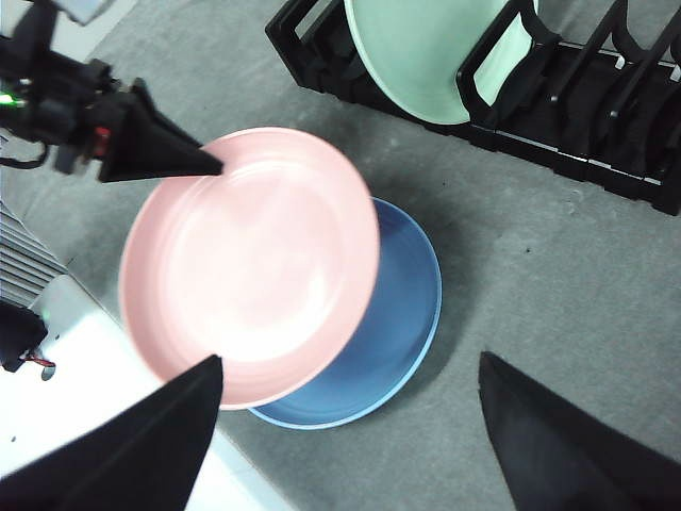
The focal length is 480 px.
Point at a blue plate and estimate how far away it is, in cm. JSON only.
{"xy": [398, 320], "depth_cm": 36.9}
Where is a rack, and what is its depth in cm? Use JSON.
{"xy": [597, 139], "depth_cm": 35.9}
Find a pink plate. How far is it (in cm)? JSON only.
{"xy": [255, 261], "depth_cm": 36.0}
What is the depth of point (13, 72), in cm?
29.0
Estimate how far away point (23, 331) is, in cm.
50.4
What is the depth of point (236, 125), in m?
0.56
